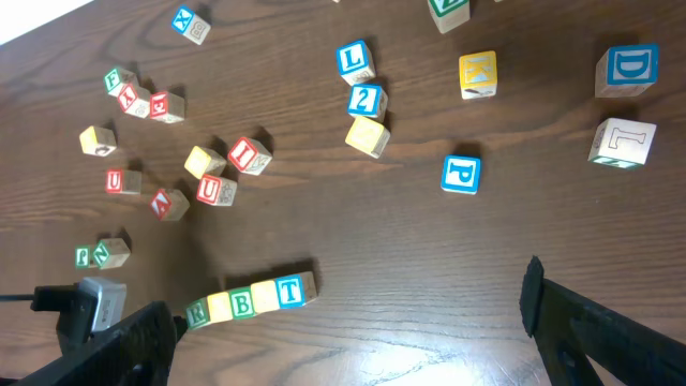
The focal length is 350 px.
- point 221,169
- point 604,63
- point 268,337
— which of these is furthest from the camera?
point 221,169

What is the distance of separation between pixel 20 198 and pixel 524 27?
775 millimetres

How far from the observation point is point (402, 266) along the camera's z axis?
1.121 ft

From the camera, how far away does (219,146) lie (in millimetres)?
437

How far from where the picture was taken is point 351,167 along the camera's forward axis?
37.0cm

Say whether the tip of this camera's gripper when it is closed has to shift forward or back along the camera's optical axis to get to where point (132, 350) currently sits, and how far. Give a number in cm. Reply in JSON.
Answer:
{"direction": "back", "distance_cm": 1.9}

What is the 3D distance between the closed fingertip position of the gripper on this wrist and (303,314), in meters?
0.301

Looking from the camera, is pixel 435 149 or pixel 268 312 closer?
pixel 435 149

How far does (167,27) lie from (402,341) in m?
0.508

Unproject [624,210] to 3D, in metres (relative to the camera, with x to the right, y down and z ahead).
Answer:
(0.232, 0.016, 0.280)

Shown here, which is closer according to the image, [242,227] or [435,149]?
[435,149]

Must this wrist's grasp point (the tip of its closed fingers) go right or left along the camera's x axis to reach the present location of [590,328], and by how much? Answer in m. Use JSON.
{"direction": "right", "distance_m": 0.051}

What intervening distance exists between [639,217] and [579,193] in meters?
0.045

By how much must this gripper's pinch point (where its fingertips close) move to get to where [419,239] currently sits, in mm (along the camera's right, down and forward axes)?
(78, 12, 243)

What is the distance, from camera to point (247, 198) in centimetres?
41.5

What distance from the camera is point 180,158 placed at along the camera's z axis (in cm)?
45.9

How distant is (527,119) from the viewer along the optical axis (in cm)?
31.2

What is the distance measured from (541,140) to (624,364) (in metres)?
0.285

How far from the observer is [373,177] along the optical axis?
1.181 feet

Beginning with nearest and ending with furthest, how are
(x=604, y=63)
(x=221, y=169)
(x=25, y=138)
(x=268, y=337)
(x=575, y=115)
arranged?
(x=604, y=63), (x=575, y=115), (x=268, y=337), (x=221, y=169), (x=25, y=138)

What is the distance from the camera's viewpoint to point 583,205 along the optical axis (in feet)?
0.954

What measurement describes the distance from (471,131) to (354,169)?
0.397 ft

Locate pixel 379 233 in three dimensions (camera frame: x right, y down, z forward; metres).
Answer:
(0.041, 0.042, 0.353)

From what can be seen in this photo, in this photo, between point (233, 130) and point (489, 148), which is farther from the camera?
point (233, 130)

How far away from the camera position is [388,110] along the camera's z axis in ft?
1.180

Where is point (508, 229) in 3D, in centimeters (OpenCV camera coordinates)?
(15.1, 3.5, 31.0)
